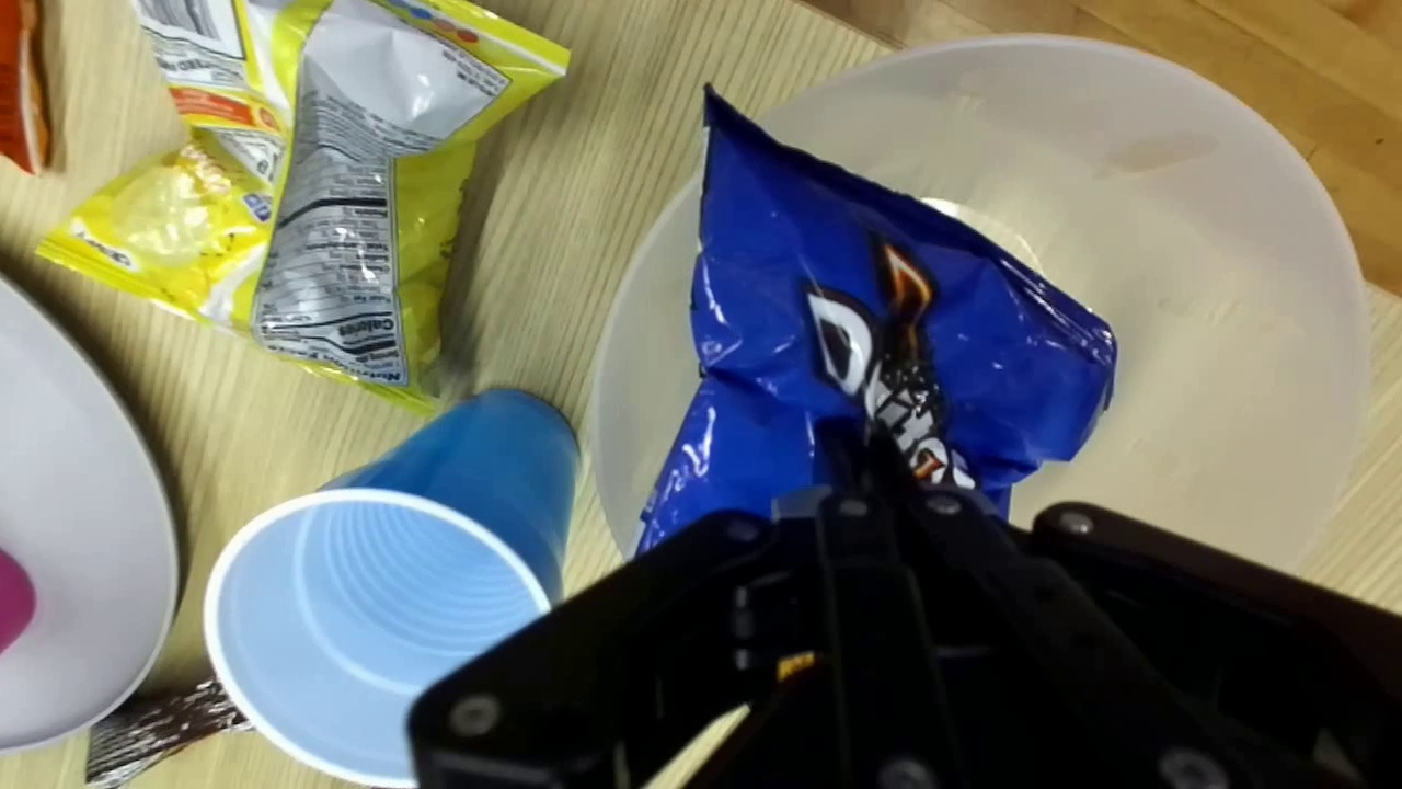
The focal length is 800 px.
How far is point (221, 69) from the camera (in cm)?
22.1
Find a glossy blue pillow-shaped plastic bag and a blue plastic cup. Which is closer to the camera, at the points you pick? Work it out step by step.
Glossy blue pillow-shaped plastic bag: pixel (873, 316), depth ≈ 15.3 cm
Blue plastic cup: pixel (391, 571), depth ≈ 28.0 cm
Depths: 15.3 < 28.0
Closer: glossy blue pillow-shaped plastic bag
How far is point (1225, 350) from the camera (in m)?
0.257
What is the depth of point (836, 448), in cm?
15.3
